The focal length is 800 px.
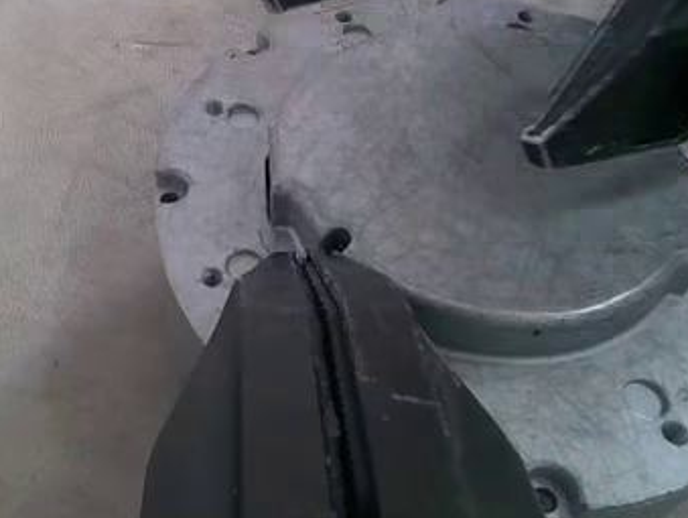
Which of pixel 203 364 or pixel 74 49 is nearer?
pixel 203 364

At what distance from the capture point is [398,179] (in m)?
0.11

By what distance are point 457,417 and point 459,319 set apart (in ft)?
0.09

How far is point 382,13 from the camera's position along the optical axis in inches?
5.48

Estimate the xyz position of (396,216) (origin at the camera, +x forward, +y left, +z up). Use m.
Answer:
(0.106, -0.007, 0.006)

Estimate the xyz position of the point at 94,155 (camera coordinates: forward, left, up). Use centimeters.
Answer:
(16.0, 5.2, 2.1)

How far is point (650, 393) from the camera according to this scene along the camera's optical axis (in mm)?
102

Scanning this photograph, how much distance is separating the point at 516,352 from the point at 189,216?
47 mm

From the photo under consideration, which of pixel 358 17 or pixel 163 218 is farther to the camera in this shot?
pixel 358 17

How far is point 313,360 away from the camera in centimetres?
7.6

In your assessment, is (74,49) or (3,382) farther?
(74,49)

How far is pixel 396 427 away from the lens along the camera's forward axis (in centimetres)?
6.6

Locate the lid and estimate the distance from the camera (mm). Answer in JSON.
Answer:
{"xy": [498, 250], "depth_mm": 104}

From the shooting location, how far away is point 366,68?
4.87 inches

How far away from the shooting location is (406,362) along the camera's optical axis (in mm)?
77

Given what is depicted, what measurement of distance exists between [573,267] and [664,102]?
25 millimetres

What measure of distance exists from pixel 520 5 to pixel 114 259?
3.31 inches

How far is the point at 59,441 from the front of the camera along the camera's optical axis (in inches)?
4.80
